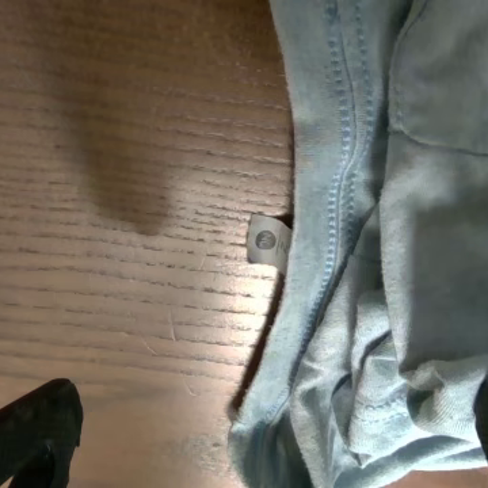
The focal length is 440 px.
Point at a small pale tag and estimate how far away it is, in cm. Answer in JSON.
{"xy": [269, 237], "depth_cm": 13.6}
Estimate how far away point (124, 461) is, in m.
0.179
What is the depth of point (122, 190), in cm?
12.5
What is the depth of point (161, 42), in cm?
10.8
